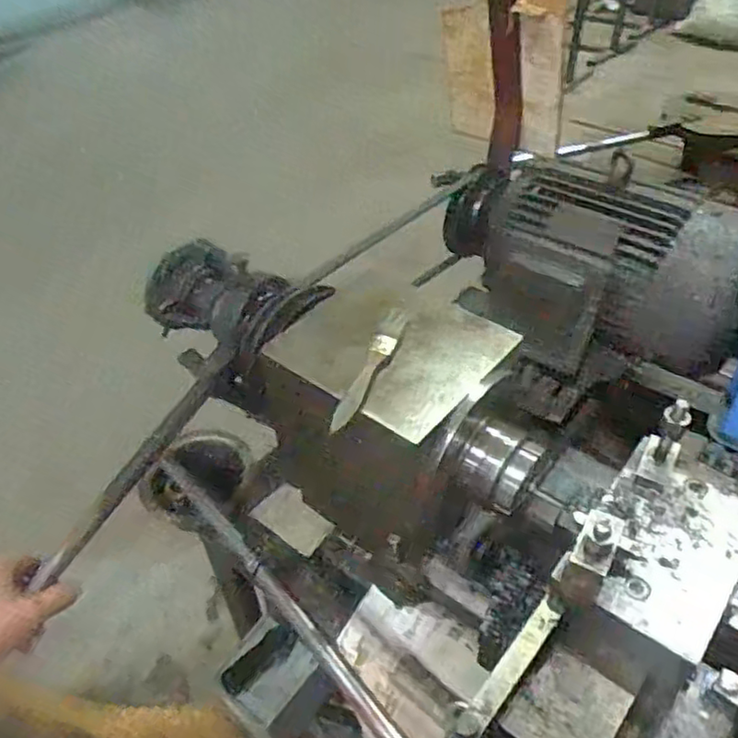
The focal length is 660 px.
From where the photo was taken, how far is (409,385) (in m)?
0.540

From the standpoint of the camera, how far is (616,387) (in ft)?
2.594

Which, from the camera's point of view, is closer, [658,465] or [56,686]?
[658,465]

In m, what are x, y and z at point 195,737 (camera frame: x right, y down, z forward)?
(-0.326, 0.692, 1.237)

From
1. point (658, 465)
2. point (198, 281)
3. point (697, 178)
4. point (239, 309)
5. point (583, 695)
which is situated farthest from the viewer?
point (697, 178)

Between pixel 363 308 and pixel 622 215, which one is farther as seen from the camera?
pixel 622 215

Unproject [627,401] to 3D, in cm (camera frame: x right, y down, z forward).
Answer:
(31.0, 3.9, 79.0)

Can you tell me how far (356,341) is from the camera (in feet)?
1.896

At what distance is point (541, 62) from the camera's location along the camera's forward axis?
0.929 metres

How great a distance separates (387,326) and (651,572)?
29.4 cm

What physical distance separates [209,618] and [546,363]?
106.9cm

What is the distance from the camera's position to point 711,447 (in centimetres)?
62.2

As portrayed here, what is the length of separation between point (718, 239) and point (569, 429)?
0.269 metres

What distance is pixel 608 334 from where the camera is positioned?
2.546ft

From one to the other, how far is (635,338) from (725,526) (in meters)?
0.283

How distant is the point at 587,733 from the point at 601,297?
0.465 metres

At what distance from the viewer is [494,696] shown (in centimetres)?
47.6

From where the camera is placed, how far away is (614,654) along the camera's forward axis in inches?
20.27

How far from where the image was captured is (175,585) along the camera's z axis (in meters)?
1.430

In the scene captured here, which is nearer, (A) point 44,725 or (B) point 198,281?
(B) point 198,281

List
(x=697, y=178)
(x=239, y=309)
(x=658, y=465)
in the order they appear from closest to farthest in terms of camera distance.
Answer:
1. (x=658, y=465)
2. (x=239, y=309)
3. (x=697, y=178)

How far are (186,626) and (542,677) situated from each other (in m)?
1.158

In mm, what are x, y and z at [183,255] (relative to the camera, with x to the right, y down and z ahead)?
(-203, -124, 719)
